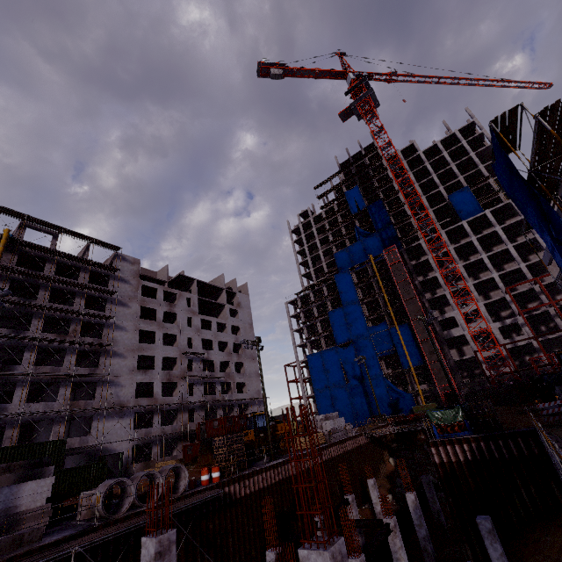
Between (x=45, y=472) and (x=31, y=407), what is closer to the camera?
(x=45, y=472)

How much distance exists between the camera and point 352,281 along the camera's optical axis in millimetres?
63844

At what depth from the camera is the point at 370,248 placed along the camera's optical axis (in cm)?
6775

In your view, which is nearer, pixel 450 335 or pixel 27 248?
pixel 27 248

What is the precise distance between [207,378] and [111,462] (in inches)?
686

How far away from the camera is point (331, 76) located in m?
70.8

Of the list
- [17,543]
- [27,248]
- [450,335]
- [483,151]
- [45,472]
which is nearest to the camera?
[17,543]

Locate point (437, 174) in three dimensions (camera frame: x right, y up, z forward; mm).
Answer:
(36293, 24703, 65062)

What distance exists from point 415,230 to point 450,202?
8595 millimetres

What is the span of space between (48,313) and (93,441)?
661 inches

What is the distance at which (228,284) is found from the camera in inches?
2761

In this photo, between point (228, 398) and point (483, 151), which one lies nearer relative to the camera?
point (228, 398)

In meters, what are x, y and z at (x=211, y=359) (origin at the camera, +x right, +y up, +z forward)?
(-13.17, -14.82, 53.00)

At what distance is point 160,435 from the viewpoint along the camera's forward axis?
129ft

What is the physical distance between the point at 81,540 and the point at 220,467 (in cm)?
1014

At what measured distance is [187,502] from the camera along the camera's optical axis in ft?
51.2

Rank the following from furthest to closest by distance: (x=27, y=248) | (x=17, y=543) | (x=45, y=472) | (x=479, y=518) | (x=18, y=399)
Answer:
(x=27, y=248) → (x=18, y=399) → (x=45, y=472) → (x=479, y=518) → (x=17, y=543)

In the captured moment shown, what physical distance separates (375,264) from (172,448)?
53.0m

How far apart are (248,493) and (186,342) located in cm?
3343

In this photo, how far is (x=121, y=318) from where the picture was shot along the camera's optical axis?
42.7m

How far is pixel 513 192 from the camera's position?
16859 millimetres

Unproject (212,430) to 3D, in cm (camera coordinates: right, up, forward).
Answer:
(-1005, -2183, 4097)

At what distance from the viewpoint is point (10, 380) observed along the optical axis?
3036 centimetres
